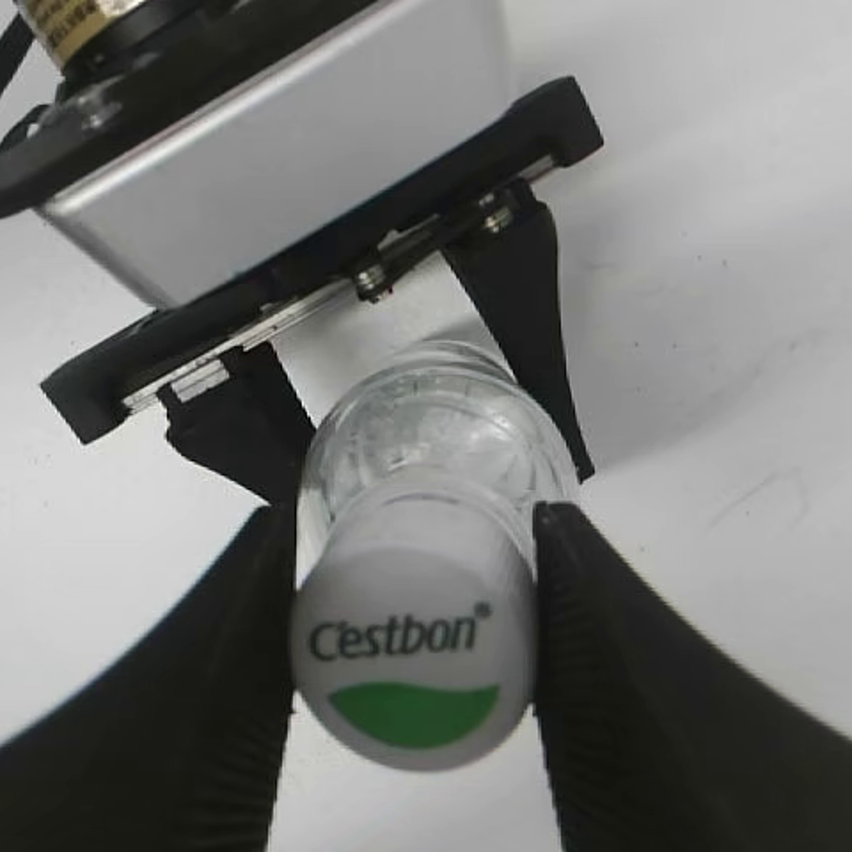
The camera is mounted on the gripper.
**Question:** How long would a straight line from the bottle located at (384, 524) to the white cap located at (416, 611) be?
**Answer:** Approximately 11 mm.

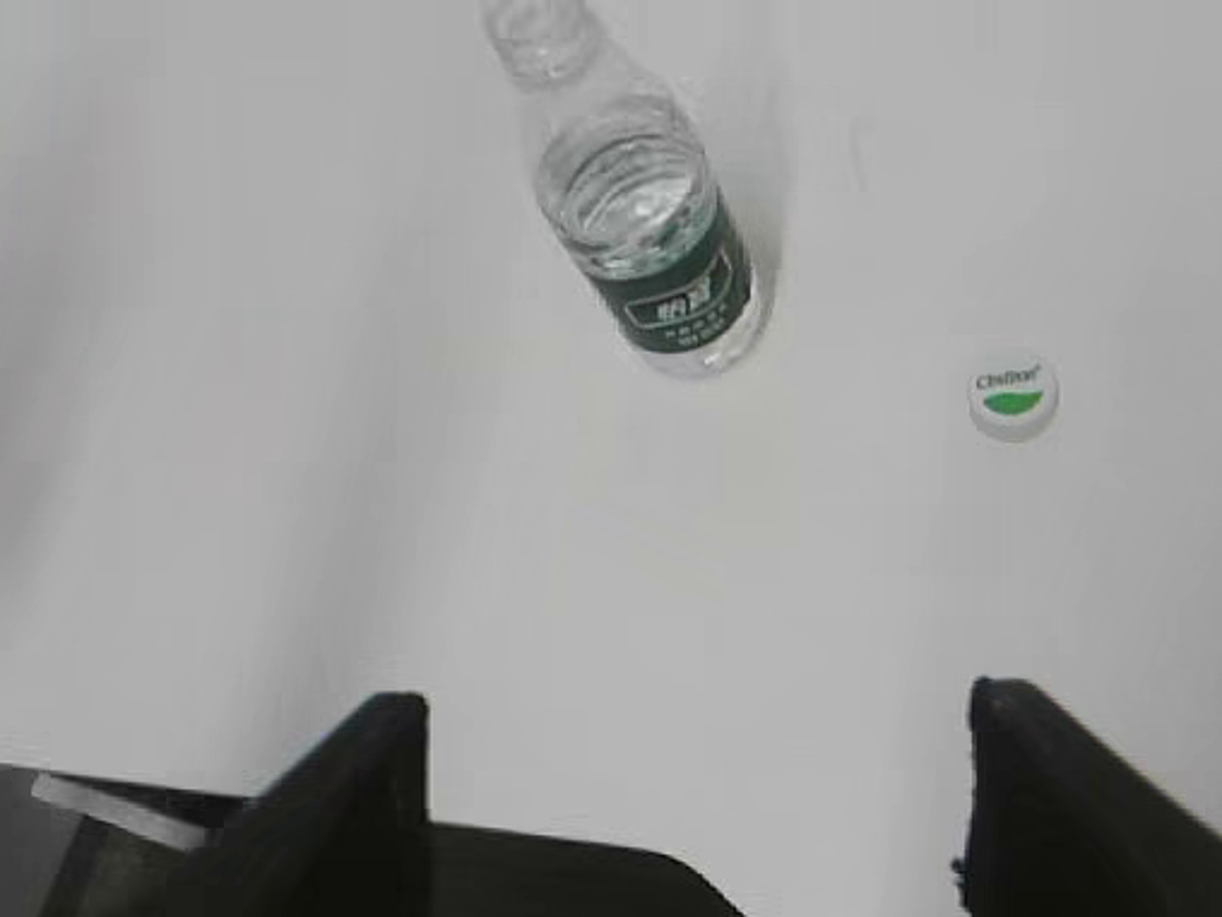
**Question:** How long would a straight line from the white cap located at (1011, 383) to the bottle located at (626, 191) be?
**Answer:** Approximately 158 mm.

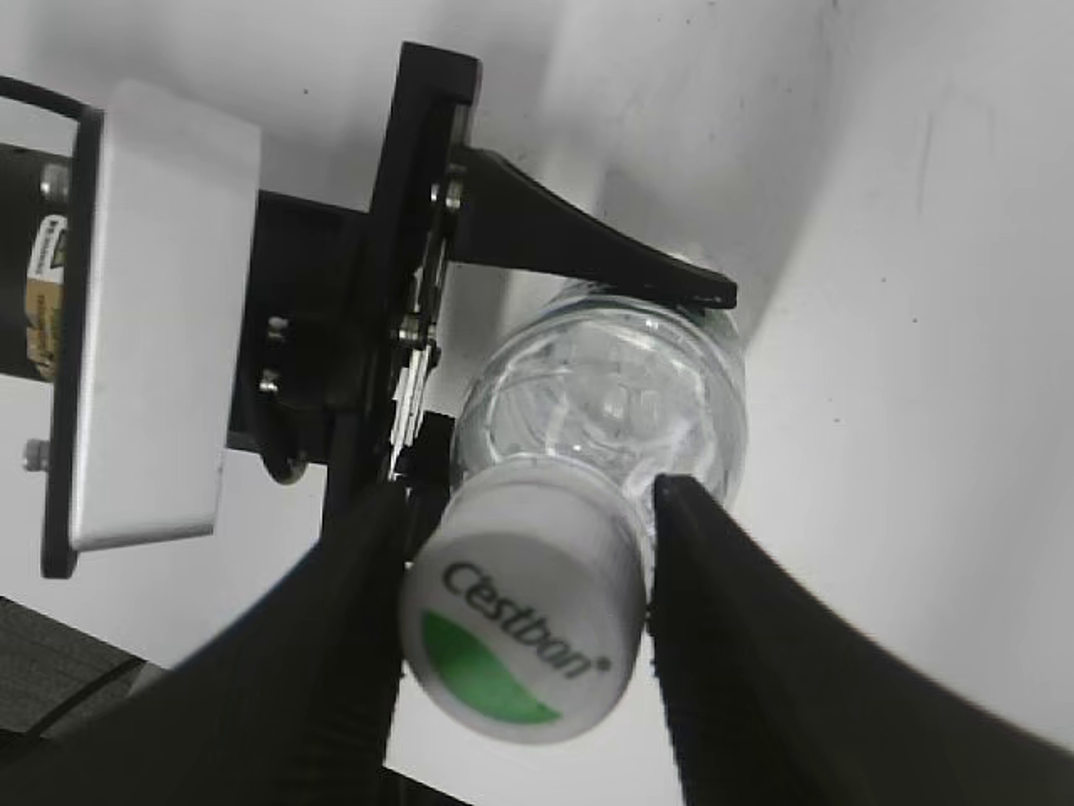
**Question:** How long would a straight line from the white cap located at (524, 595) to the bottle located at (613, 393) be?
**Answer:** Approximately 62 mm.

